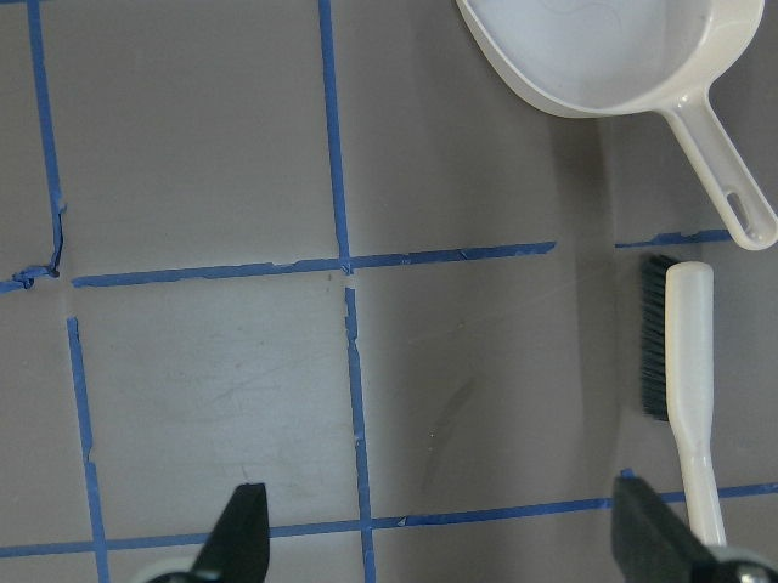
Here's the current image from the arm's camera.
**Question:** fingertips to the brush handle at (689, 279), full move in tool frame pls
Use m. Answer in JSON. Positive means right and up and forward.
**Answer:** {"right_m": 0.224, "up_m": 0.035, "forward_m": 0.299}

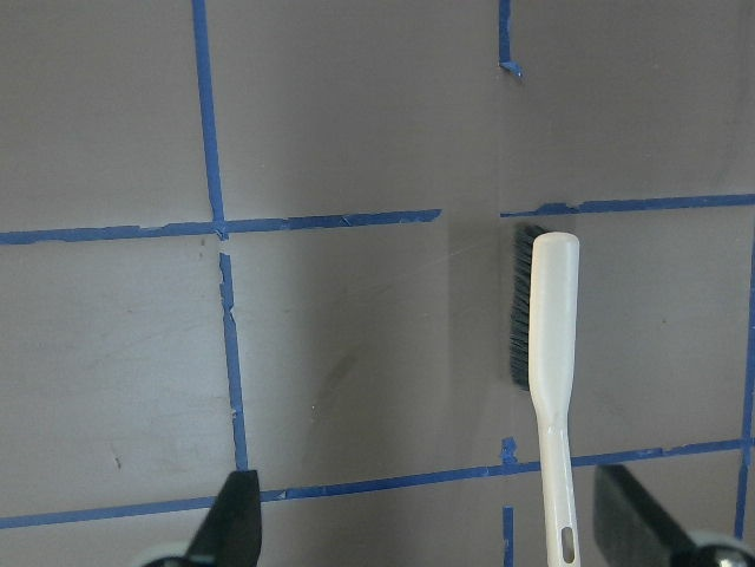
**Question:** fingertips to the brush handle at (557, 248), full move in tool frame pls
Use m. Answer in JSON. Count right and up and forward as positive.
**Answer:** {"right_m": 0.126, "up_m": 0.055, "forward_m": 0.283}

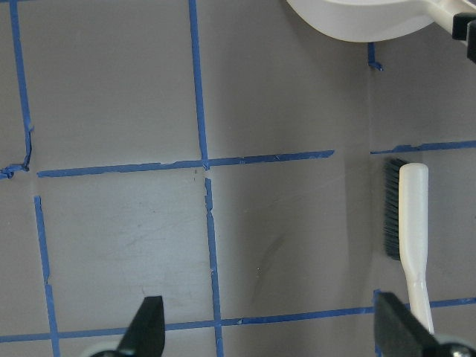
**Question:** fingertips to the brush handle at (413, 174), full move in tool frame pls
Use m. Answer in JSON. Count right and up and forward as positive.
**Answer:** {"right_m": 0.213, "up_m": 0.031, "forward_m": 0.299}

